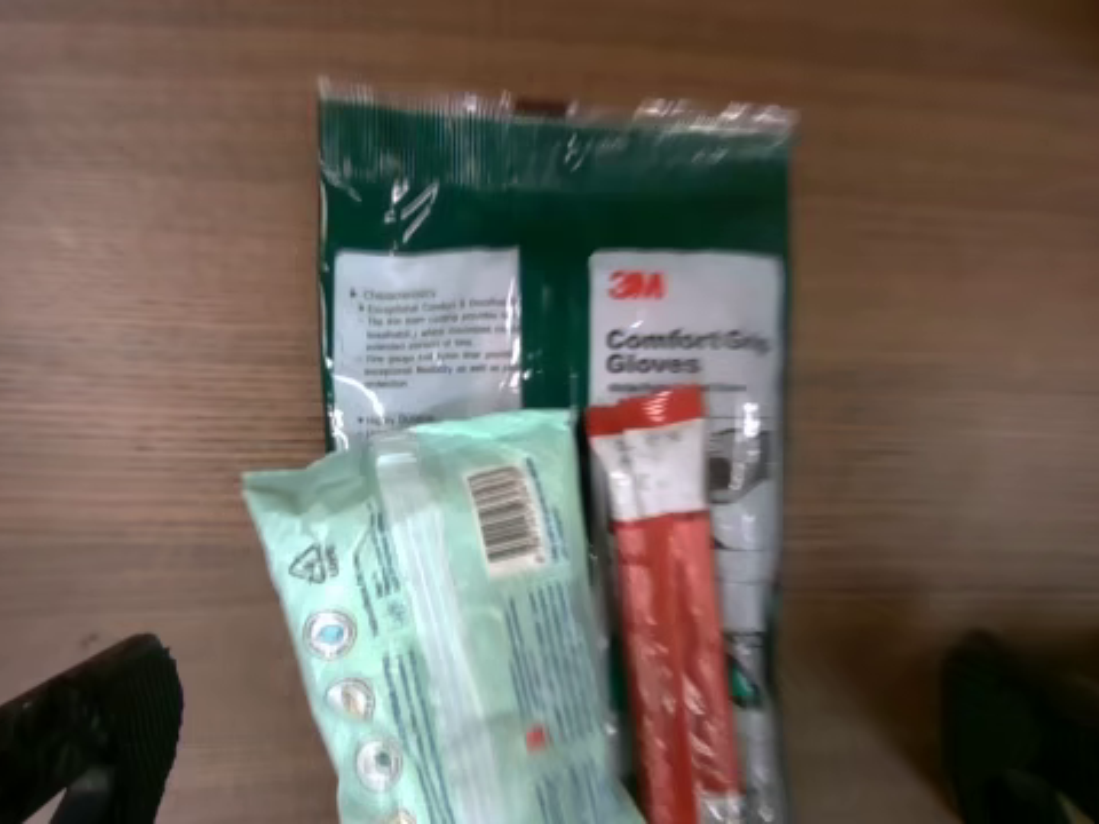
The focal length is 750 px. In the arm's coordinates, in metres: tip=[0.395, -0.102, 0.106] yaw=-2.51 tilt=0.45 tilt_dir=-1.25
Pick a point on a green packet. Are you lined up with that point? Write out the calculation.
Green packet: at (422, 529)
Spot straight below the gripper: (507, 535)
Gap right in the picture ≈ -0.021 m
Gap up in the picture ≈ 0.002 m
Picture right, in the arm's axes = (cos(yaw), sin(yaw)) = (cos(-2.51), sin(-2.51)) = (-0.807, -0.590)
Picture up, in the arm's axes = (-sin(yaw), cos(yaw)) = (0.590, -0.807)
Move = gap right · picture right + gap up · picture up = -0.021 · (-0.807, -0.590) + 0.002 · (0.590, -0.807) = (0.018, 0.011) m
Goal = tip + move = (0.395, -0.102) + (0.018, 0.011) = (0.413, -0.091) m
Distance to move = √(0.018² + 0.011²) = 0.021 m
Lined up (within 0.02 m)? 0.021 ≥ 0.02, so no
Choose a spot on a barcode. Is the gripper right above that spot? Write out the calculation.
Barcode: at (504, 504)
Spot straight below the gripper: (507, 535)
Gap right in the picture ≈ -0.001 m
Gap up in the picture ≈ 0.007 m
Picture right, in the arm's axes = (cos(yaw), sin(yaw)) = (cos(-2.51), sin(-2.51)) = (-0.807, -0.590)
Picture up, in the arm's axes = (-sin(yaw), cos(yaw)) = (0.590, -0.807)
Move = gap right · picture right + gap up · picture up = -0.001 · (-0.807, -0.590) + 0.007 · (0.590, -0.807) = (0.005, -0.005) m
Goal = tip + move = (0.395, -0.102) + (0.005, -0.005) = (0.400, -0.107) m
Distance to move = √(0.005² + (-0.005)²) = 0.007 m
Lined up (within 0.02 m)? 0.007 < 0.02, so yes
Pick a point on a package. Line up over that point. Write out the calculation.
Package: at (646, 433)
Spot straight below the gripper: (507, 535)
Gap right in the picture ≈ 0.039 m
Gap up in the picture ≈ 0.025 m
Picture right, in the arm's axes = (cos(yaw), sin(yaw)) = (cos(-2.51), sin(-2.51)) = (-0.807, -0.590)
Picture up, in the arm's axes = (-sin(yaw), cos(yaw)) = (0.590, -0.807)
Move = gap right · picture right + gap up · picture up = 0.039 · (-0.807, -0.590) + 0.025 · (0.590, -0.807) = (-0.017, -0.043) m
Goal = tip + move = (0.395, -0.102) + (-0.017, -0.043) = (0.378, -0.145) m
Distance to move = √((-0.017)² + (-0.043)²) = 0.046 m
Lined up already (within 0.02 m)? 0.046 ≥ 0.02, so no
